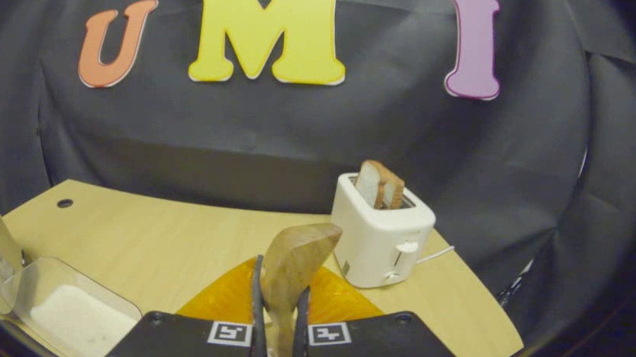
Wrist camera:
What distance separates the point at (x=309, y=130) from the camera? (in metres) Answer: Roughly 0.505 m from the viewpoint.
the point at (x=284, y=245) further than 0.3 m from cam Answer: No
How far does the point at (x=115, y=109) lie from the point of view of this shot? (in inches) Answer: 19.8 in.
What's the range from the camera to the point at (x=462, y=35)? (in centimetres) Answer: Around 37.7 cm.
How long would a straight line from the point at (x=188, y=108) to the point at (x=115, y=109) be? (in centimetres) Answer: Best guess: 25.0 cm.
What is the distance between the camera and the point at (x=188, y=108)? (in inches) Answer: About 19.9 in.
